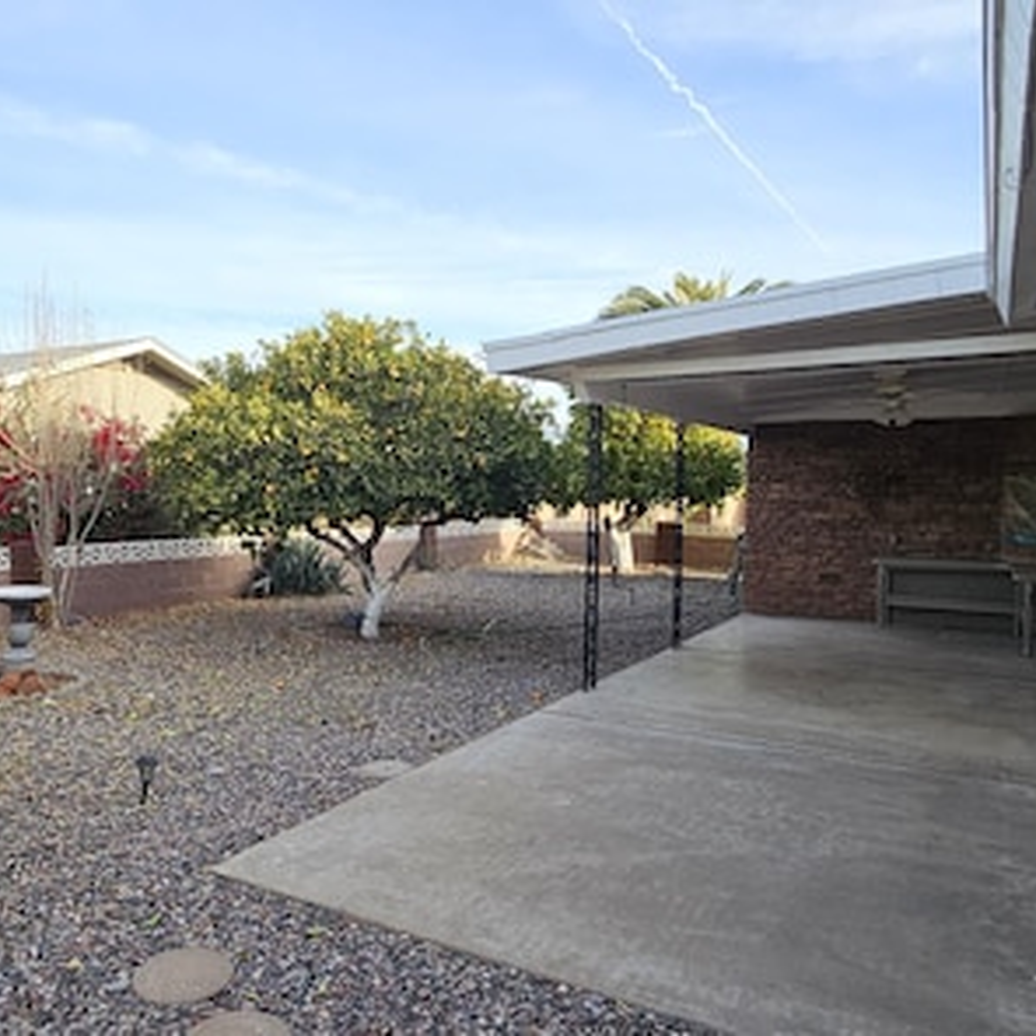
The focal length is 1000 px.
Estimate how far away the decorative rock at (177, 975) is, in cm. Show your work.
Opposite edges: (130, 985), (234, 967)
True span ≈ 32.6 cm
Span in the image = √((234 − 130)² + (985 − 967)²) = 106 px
Depth = focal length × true span / span in the image = 1000 × 32.6 / 106 = 307.5 cm
